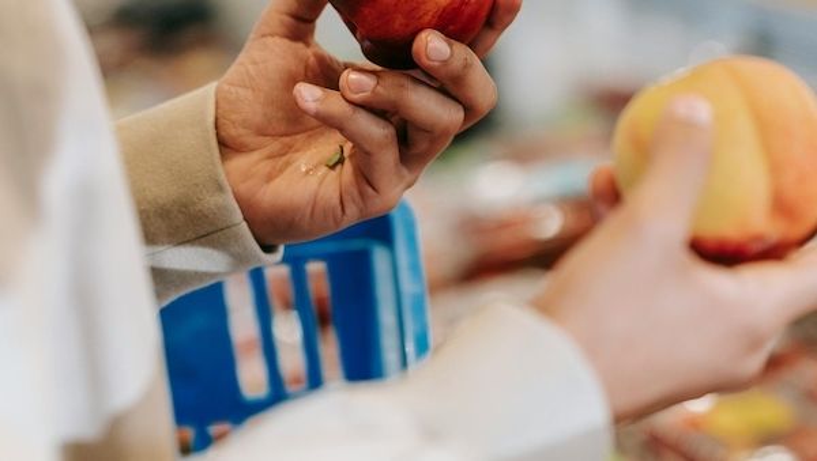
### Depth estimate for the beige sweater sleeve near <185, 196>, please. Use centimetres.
approx. 92.9 centimetres

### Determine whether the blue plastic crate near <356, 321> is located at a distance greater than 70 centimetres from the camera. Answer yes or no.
yes

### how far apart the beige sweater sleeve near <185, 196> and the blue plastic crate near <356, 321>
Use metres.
approx. 0.243 metres

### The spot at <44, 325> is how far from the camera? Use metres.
approx. 0.663 metres

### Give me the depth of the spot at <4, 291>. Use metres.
approx. 0.653 metres

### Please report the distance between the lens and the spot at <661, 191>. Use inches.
approx. 27.1 inches

